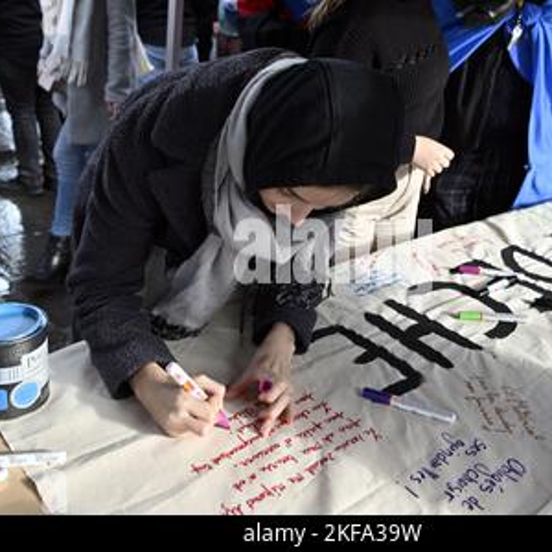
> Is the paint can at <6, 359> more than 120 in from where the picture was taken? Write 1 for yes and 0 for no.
0
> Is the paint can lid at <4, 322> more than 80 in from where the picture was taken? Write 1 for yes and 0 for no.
0
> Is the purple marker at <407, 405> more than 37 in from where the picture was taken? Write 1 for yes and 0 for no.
1
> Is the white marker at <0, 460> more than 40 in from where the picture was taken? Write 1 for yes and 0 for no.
1
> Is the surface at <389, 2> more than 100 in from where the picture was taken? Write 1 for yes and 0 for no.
0
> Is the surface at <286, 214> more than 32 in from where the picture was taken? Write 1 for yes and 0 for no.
1
